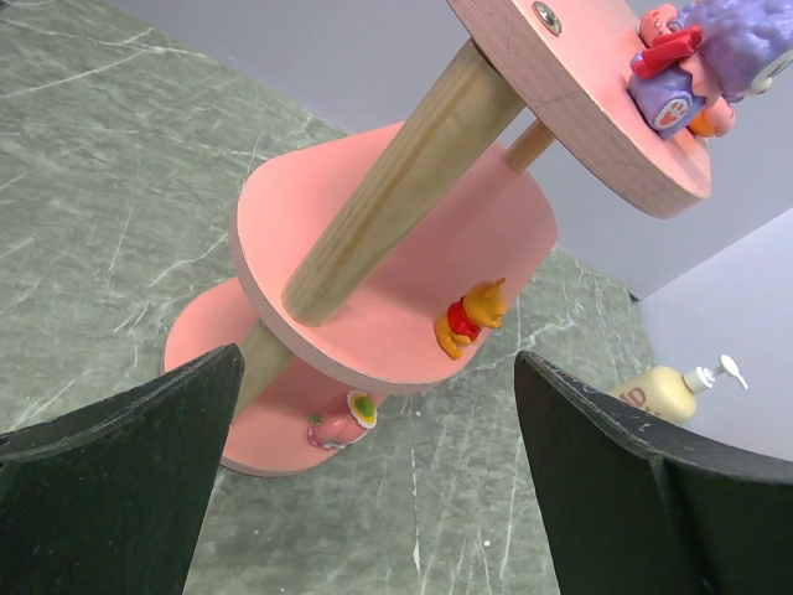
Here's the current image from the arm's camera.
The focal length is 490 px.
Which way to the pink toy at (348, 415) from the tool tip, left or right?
left
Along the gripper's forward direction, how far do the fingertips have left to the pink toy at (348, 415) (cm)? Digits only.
8.4
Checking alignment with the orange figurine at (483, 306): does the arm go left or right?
right
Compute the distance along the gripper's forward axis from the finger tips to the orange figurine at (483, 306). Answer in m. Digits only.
0.095
